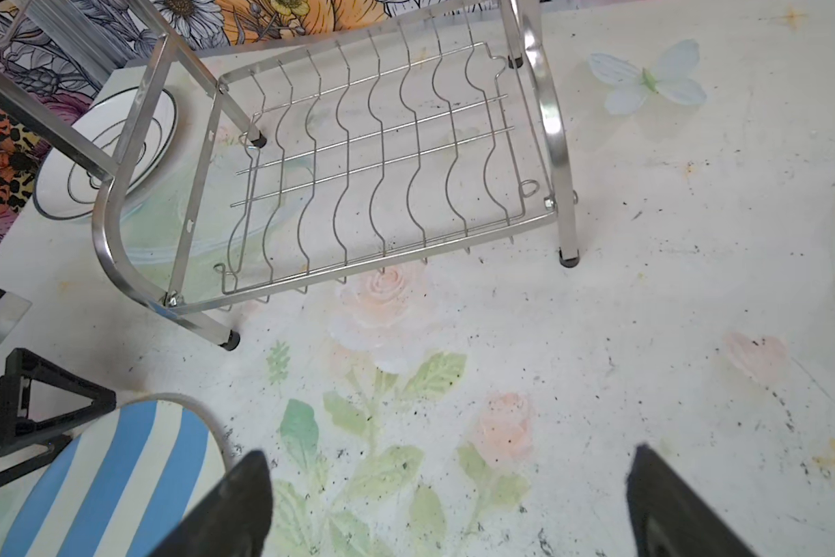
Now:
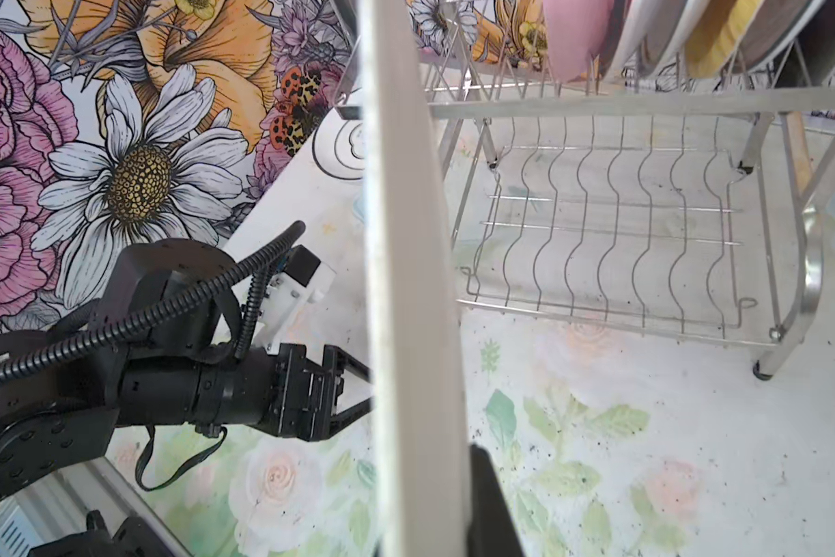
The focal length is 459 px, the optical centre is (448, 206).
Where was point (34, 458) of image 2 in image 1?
moved
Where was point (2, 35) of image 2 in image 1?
out of view
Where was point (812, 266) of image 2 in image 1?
[548, 109]
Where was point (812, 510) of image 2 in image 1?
[645, 386]
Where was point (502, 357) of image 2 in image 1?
[293, 358]
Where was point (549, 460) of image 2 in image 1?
[362, 460]
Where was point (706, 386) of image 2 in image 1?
[518, 297]
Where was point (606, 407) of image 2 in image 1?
[417, 366]
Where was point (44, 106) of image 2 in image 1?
out of view
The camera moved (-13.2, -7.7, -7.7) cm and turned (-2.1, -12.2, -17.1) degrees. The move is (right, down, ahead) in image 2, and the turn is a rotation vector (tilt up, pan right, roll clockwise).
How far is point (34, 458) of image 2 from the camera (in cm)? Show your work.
Match in image 1: it moved, so can't triangulate
Depth ≈ 25.3 cm
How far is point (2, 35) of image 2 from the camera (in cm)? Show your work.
Match in image 1: out of view, so can't triangulate
Depth ≈ 46.3 cm
